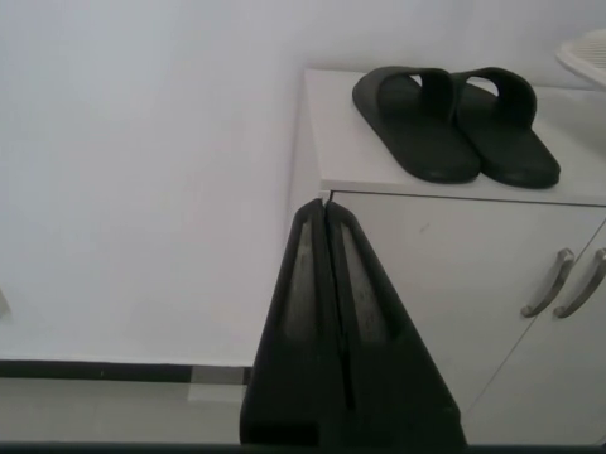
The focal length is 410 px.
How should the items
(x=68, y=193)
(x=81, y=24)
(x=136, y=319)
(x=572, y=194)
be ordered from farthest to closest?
(x=136, y=319) → (x=68, y=193) → (x=81, y=24) → (x=572, y=194)

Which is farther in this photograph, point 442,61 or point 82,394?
point 82,394

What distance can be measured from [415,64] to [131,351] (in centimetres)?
68.7

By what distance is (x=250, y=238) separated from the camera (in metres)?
0.617

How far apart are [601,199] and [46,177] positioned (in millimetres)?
616

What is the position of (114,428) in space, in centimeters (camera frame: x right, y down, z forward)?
(-35.7, 38.0, 74.8)

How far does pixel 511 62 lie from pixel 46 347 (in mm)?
885

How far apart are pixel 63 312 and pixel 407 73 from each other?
0.669 metres

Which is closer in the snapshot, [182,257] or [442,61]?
[442,61]

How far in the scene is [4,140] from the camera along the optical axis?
0.504 meters

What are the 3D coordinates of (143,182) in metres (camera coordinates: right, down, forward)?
(-0.220, -0.062, 0.553)

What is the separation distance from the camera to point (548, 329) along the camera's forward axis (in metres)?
0.407

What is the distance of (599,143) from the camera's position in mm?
390

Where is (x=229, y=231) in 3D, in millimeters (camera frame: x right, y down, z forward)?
(-112, 6, 608)

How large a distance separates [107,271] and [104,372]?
27.1 cm

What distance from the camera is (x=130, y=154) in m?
0.529

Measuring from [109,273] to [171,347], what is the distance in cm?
20.5

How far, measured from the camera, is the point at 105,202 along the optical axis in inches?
22.30

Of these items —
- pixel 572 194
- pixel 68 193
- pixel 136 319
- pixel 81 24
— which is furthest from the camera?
pixel 136 319

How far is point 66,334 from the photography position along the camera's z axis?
28.55 inches

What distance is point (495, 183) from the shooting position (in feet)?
0.995

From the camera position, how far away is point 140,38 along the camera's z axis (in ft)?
1.490

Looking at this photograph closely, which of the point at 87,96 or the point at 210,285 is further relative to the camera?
the point at 210,285
